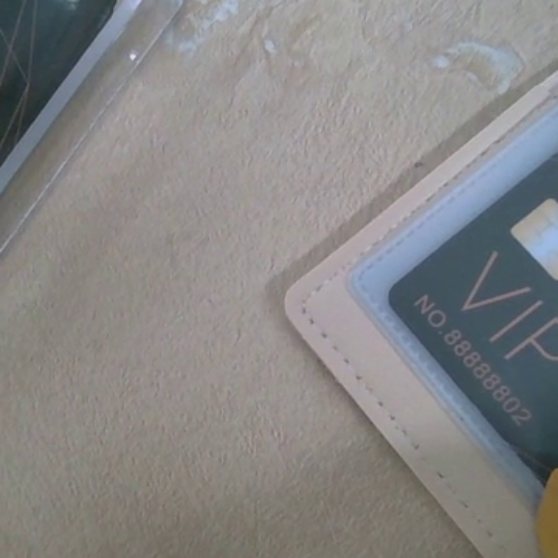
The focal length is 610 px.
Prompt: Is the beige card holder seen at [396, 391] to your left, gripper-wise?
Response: no

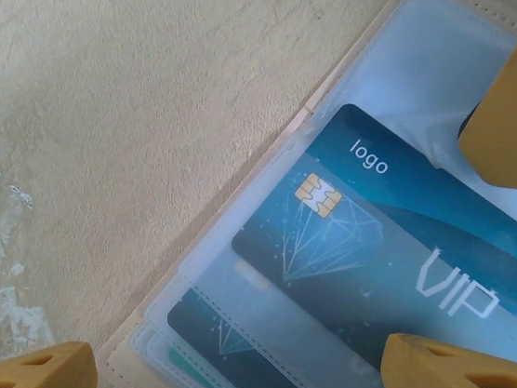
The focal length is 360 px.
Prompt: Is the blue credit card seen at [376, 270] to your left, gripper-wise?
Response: no

